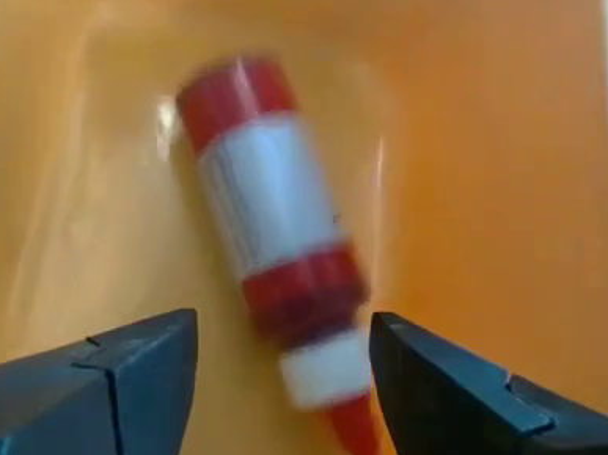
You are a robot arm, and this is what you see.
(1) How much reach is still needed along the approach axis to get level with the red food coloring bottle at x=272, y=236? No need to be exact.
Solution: 3cm
